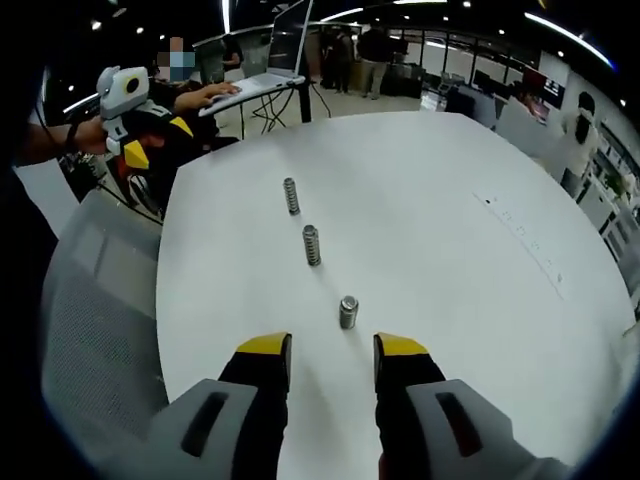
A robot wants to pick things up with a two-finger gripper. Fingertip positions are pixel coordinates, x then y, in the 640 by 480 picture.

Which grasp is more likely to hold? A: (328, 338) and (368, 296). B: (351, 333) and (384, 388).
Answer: A

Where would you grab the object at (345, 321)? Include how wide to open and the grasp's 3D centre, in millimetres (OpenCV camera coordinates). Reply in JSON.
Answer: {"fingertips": [[334, 328], [361, 304]], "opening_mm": 33, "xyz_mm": [19, 64, 182]}

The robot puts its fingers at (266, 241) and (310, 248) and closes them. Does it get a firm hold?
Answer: No

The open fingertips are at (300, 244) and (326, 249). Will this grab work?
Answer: Yes

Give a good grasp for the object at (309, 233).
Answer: [[297, 262], [325, 235]]

